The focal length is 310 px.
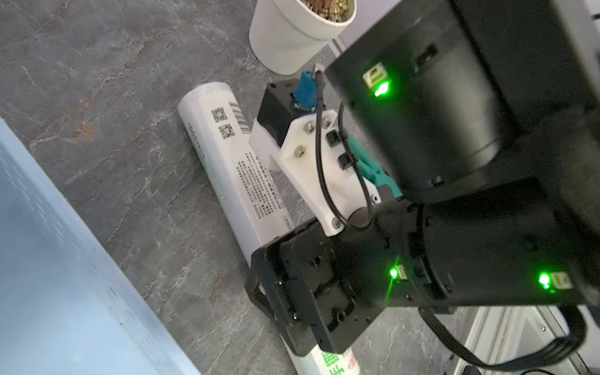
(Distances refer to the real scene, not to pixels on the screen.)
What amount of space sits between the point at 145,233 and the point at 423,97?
8.59 inches

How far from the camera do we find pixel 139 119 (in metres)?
0.265

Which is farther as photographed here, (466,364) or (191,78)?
(466,364)

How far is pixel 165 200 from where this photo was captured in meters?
0.253

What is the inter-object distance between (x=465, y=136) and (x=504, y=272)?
47 mm

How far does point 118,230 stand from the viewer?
8.96 inches

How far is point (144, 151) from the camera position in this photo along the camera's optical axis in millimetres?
258

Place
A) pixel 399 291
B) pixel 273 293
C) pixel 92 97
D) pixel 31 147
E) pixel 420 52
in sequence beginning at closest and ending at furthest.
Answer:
1. pixel 420 52
2. pixel 399 291
3. pixel 273 293
4. pixel 31 147
5. pixel 92 97

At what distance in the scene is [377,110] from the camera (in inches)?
3.88

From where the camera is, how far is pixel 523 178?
0.097 m

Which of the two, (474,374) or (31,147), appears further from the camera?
(474,374)

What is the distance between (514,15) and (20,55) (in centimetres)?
30.3

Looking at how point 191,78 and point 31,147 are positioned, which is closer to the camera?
point 31,147

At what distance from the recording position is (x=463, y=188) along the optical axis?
0.323 feet

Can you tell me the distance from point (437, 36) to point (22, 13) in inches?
11.99

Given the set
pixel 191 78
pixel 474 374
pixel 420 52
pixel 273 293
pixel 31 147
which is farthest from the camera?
pixel 474 374

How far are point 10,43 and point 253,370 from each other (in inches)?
11.56

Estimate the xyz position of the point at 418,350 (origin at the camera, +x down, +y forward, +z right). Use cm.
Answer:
(17.2, 34.0, 13.3)

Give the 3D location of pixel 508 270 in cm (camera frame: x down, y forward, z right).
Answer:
(2.6, 10.3, 6.9)

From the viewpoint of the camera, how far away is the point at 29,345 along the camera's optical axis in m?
0.180

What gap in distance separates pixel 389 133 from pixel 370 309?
99 millimetres

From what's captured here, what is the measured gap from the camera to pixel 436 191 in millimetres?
103

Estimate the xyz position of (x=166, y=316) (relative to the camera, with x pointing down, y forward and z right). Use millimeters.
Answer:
(90, 224, -99)
